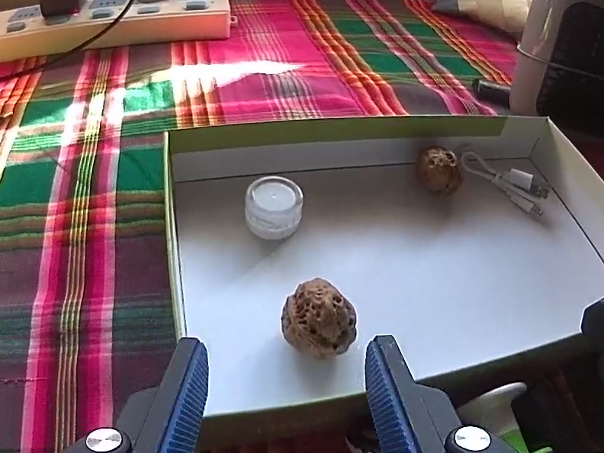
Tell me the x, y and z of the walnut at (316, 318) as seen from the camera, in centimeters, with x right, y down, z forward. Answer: (1.1, 3.2, 16.7)
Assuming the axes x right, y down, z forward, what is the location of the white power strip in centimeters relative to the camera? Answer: (-7.3, -18.4, 36.4)
